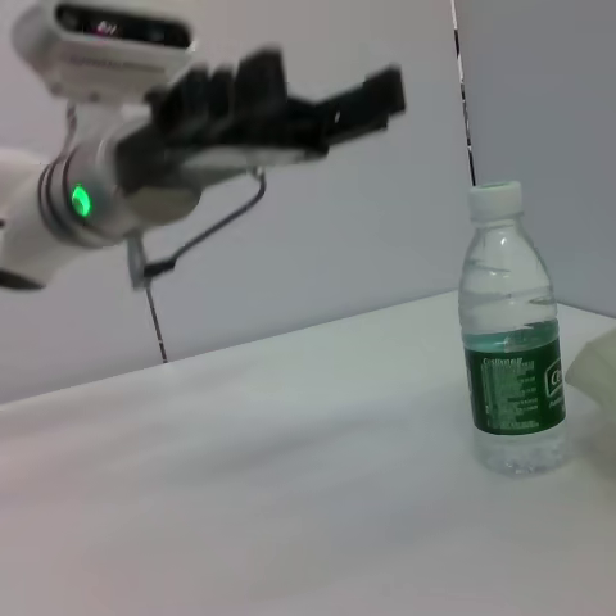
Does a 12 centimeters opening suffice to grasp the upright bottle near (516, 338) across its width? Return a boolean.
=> True
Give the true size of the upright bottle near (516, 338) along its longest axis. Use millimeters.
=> 177 millimeters
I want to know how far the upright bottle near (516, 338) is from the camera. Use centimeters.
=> 45.0 centimeters
